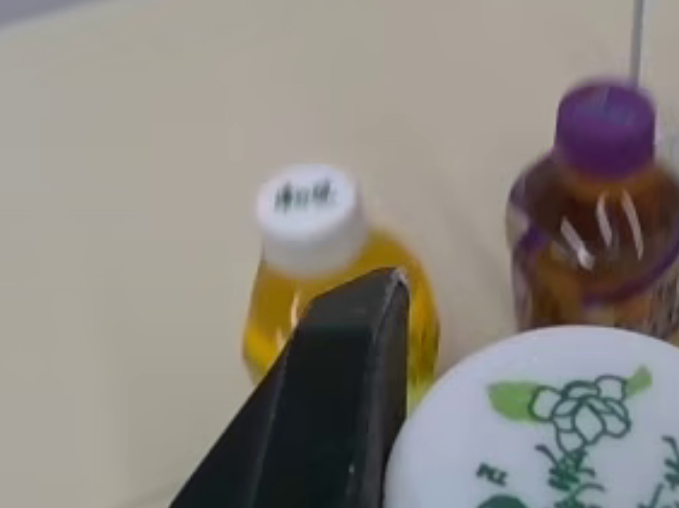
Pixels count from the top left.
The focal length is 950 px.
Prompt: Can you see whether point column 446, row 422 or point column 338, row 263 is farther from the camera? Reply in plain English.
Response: Farther: point column 338, row 263

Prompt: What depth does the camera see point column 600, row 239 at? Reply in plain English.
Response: I'd say 28.7cm.

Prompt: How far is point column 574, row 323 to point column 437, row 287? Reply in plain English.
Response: ~13.5cm

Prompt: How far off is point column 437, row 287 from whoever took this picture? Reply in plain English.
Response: About 43.6cm from the camera.

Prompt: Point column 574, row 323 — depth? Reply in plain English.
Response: Its depth is about 30.5cm.

